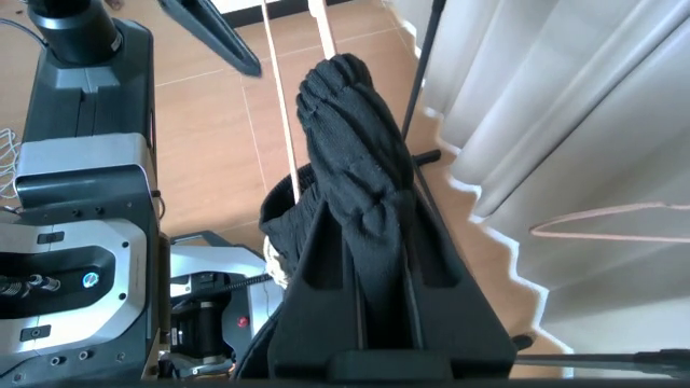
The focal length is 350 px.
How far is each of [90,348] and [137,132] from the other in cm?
27.5

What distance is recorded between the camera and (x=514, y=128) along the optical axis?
3.493 feet

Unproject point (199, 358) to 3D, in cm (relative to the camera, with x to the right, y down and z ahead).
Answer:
(-40.2, 46.0, 97.0)

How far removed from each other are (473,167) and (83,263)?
1239mm

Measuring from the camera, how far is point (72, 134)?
0.455m

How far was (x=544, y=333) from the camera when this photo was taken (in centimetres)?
116.5

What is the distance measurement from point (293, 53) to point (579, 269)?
150.6cm

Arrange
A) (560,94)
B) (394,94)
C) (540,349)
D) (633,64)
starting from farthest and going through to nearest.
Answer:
(394,94) → (540,349) → (560,94) → (633,64)

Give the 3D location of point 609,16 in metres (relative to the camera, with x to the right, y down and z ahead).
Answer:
(0.513, -0.344, 0.654)

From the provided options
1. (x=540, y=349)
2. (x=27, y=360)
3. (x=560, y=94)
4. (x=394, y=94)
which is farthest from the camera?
(x=394, y=94)

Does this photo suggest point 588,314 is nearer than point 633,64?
No

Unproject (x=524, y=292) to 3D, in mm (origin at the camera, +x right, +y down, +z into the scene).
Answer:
(662, 353, 1249)

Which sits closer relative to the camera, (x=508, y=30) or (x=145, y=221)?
(x=145, y=221)

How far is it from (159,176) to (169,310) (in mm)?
1073

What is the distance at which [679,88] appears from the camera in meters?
0.589

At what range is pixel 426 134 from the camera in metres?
1.542

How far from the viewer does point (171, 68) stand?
1658 millimetres

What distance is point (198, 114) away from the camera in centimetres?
155.5

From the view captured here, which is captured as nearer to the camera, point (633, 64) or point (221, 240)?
point (633, 64)

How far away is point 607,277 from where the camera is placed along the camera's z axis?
2.913 feet

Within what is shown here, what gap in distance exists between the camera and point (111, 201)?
1.470 ft

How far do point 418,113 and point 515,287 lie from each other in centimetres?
83.5

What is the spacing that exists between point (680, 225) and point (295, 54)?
1584mm
